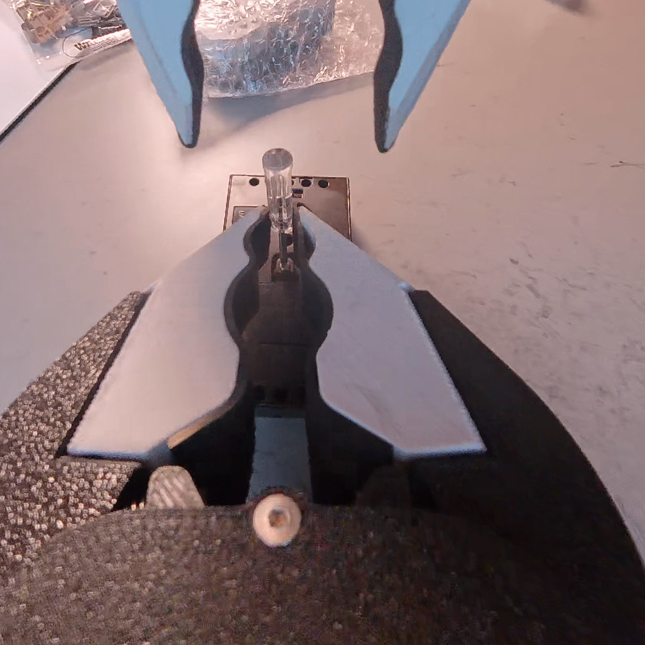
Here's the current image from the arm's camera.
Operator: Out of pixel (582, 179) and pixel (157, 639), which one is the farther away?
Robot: pixel (582, 179)
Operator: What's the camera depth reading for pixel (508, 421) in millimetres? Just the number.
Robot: 75
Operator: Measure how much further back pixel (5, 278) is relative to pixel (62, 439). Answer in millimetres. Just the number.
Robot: 116
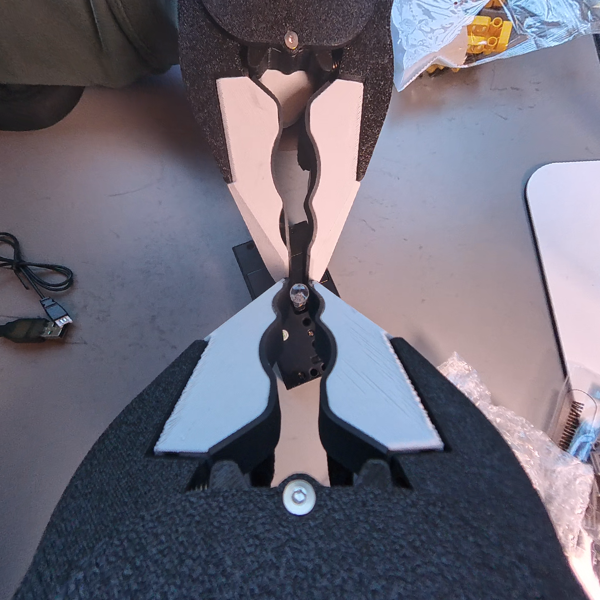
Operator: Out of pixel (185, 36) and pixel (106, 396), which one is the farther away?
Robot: pixel (106, 396)
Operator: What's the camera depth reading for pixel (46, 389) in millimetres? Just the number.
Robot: 203
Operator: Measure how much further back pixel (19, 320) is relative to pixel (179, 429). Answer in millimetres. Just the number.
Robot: 139
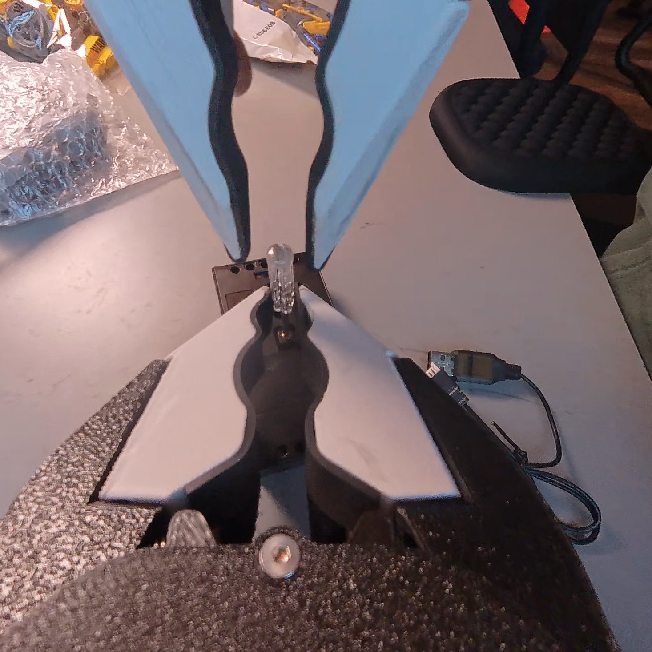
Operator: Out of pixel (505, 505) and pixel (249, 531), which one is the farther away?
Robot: pixel (249, 531)
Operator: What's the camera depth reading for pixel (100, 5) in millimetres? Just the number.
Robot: 62
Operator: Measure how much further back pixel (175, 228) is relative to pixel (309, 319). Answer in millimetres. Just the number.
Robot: 99
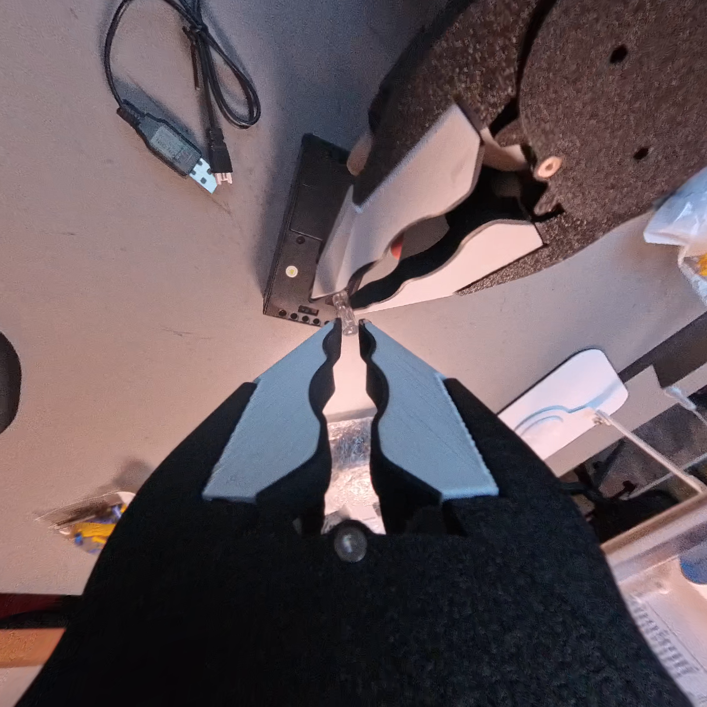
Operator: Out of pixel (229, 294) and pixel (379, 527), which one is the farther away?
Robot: pixel (379, 527)
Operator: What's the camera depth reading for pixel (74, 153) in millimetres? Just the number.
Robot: 149
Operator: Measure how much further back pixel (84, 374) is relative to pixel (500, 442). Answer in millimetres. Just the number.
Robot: 141
